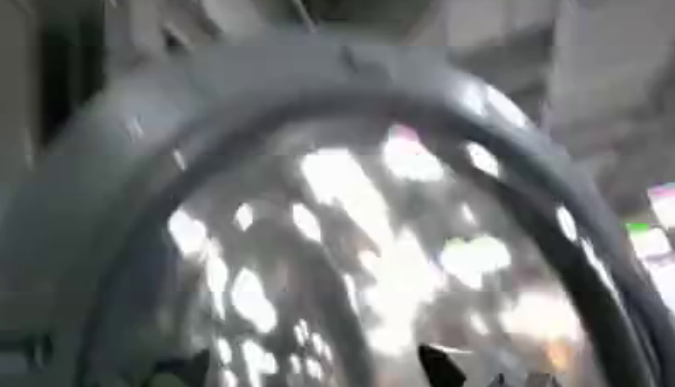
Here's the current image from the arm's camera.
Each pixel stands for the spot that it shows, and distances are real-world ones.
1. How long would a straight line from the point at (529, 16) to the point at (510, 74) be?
Around 0.6 m.
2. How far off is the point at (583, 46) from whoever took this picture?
Around 5.7 m.
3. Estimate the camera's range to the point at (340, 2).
Around 5.7 m.
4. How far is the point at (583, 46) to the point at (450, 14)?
Around 1.3 m.
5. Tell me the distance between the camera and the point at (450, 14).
Around 5.7 m.
